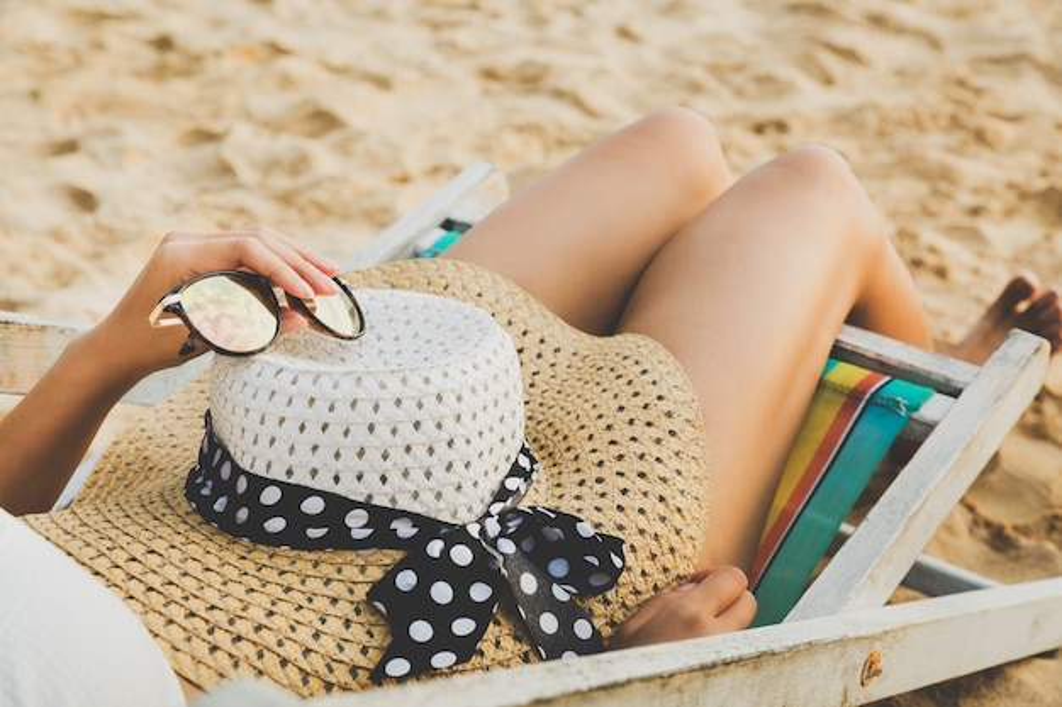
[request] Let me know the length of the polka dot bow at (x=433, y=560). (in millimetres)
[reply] approximately 269 mm
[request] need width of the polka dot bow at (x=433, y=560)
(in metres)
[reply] approximately 0.164 m
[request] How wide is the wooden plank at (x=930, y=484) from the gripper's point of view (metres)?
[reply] approximately 0.045 m
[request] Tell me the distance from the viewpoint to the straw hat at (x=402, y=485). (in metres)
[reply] approximately 1.096 m
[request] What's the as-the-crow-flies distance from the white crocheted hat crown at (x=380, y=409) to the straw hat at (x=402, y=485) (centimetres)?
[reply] approximately 5.1 cm
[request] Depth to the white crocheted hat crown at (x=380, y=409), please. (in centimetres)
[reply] approximately 108.4 cm
